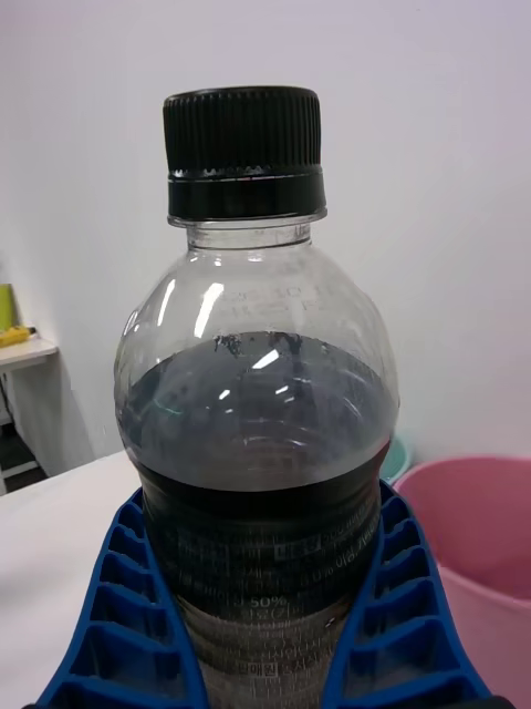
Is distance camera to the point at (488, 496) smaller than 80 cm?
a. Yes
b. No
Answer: a
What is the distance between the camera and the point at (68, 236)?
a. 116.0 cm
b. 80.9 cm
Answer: a
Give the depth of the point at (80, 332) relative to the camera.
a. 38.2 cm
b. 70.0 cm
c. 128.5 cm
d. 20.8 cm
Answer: c
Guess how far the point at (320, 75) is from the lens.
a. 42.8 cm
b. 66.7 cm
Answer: a
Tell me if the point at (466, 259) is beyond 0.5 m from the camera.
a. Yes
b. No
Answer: b
